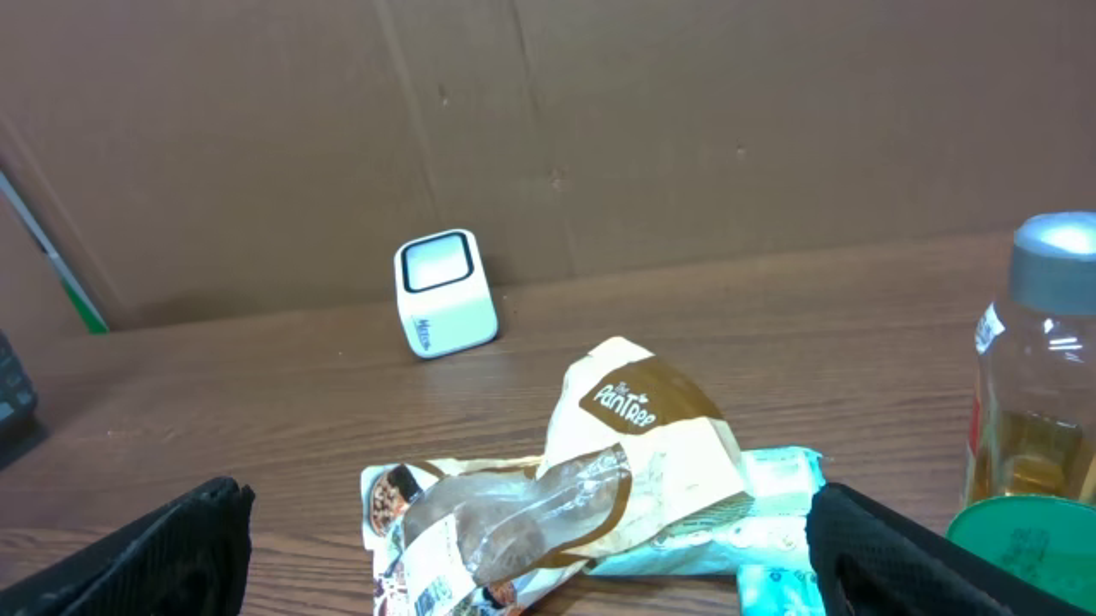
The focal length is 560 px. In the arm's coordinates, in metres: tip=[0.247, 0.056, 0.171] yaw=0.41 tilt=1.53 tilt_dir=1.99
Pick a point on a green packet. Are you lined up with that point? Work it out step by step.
Green packet: pixel (747, 531)
Where the gripper would land if it went straight down: below the image
Error right in the image ≈ 0.063 m
Error up in the image ≈ 0.119 m
Image right, in the arm's axes = (cos(yaw), sin(yaw)) = (cos(0.41), sin(0.41)) = (0.917, 0.399)
Image up, in the arm's axes = (-sin(yaw), cos(yaw)) = (-0.399, 0.917)
Move = error right * image right + error up * image up = 0.063 * (0.917, 0.399) + 0.119 * (-0.399, 0.917) = (0.010, 0.134) m
Target = tip + move = (0.247, 0.056) + (0.010, 0.134) = (0.257, 0.190) m
Distance to move = sqrt(0.010^2 + 0.134^2) = 0.134 m
Lined up (within 0.02 m)? 0.134 >= 0.02, so no
